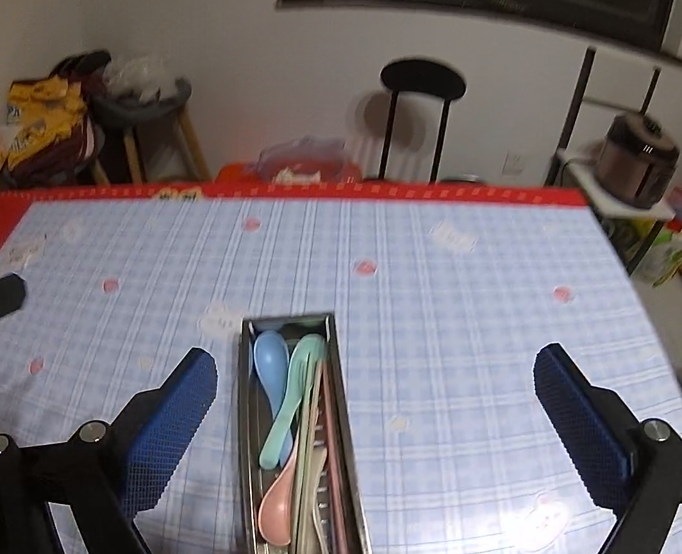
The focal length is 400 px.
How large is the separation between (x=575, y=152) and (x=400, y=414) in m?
1.40

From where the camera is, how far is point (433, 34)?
1.04 metres

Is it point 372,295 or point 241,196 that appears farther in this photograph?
point 241,196

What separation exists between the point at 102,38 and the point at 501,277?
1436 mm

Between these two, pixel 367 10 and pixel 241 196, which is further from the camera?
pixel 367 10

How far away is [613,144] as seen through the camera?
39.58 inches

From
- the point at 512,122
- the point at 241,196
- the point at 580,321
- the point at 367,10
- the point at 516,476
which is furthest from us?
the point at 512,122

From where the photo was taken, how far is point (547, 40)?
1.00 meters

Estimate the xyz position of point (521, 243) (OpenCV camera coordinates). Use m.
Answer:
(0.262, -0.045, 0.532)

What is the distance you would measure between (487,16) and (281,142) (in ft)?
2.73

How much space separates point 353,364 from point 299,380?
0.06 metres

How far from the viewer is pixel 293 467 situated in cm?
32.5

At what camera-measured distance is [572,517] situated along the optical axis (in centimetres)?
28.3

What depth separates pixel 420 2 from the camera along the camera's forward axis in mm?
950

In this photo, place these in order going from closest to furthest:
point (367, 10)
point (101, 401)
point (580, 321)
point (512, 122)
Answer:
point (101, 401)
point (580, 321)
point (367, 10)
point (512, 122)

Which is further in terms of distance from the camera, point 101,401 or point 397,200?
point 397,200

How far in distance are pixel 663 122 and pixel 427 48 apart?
1091 millimetres

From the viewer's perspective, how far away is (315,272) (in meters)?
0.50

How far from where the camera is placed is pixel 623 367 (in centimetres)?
38.5

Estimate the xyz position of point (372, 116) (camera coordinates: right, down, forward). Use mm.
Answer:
(102, -545, 1267)

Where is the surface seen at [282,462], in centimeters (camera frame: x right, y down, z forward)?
(-5.6, 17.2, 33.3)

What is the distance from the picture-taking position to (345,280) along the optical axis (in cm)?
49.5

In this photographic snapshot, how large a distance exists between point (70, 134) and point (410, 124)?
1.07m
